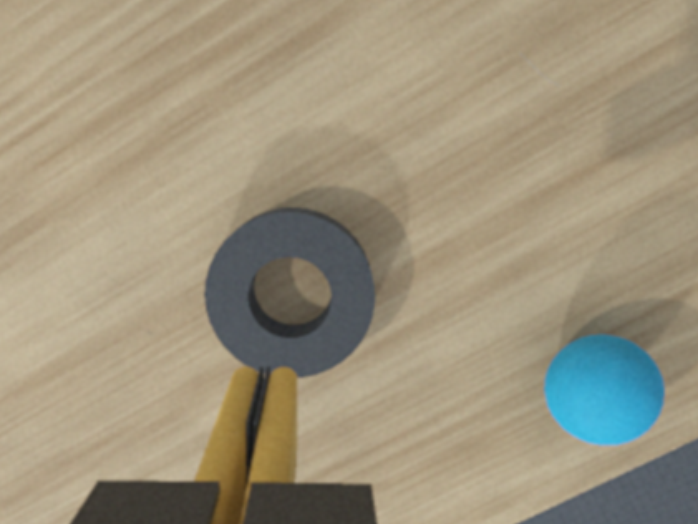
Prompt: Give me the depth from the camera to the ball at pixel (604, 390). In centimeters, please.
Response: I'd say 22.1cm.

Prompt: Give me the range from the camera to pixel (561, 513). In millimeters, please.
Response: Looks like 1223mm.

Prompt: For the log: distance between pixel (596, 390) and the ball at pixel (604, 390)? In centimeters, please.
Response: Just about 0.3cm.

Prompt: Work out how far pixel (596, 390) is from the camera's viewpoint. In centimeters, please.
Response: It's roughly 22.2cm from the lens.

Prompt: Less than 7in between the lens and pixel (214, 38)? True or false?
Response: False

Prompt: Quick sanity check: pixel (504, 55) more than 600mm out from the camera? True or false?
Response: False

